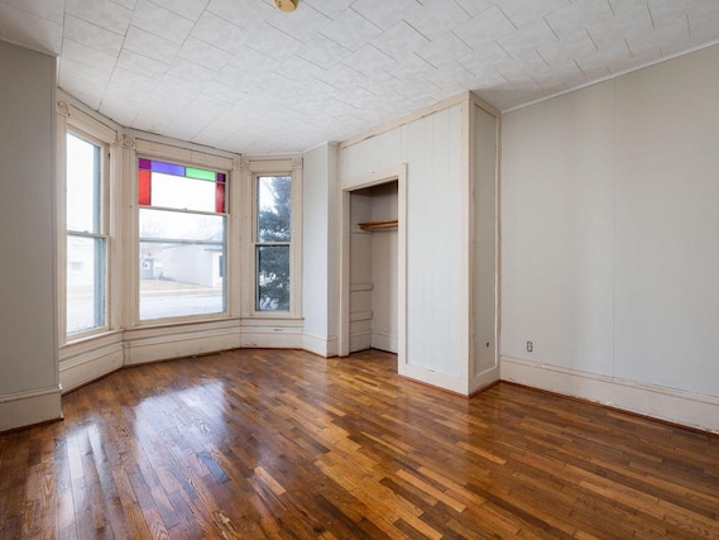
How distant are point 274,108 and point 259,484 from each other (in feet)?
11.3

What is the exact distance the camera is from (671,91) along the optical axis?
2785 mm

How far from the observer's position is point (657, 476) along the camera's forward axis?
210 centimetres

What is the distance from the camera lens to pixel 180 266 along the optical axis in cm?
492

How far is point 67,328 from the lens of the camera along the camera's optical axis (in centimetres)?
367

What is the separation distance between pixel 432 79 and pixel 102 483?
380cm

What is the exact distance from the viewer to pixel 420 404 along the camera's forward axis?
324 cm

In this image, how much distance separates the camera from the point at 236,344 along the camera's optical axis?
17.6 feet

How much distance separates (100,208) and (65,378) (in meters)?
1.88

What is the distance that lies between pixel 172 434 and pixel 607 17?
4259 millimetres

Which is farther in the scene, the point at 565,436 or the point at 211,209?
the point at 211,209

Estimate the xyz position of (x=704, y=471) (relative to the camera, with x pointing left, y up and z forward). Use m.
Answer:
(-2.15, -1.25, 2.14)

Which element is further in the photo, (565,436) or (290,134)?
(290,134)

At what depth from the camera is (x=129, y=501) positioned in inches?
76.4

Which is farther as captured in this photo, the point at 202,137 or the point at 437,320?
the point at 202,137

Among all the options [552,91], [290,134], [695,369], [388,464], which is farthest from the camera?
[290,134]

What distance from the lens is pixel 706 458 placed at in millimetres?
2276

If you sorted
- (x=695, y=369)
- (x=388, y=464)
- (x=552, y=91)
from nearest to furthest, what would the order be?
(x=388, y=464) < (x=695, y=369) < (x=552, y=91)

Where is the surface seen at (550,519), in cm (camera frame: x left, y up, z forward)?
(-96, -125, 176)

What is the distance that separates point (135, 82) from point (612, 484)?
15.7 feet

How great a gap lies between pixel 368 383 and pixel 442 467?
164cm

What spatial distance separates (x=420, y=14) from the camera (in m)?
2.36

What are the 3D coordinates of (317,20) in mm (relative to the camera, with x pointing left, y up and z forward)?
(282, 1707, 2438)
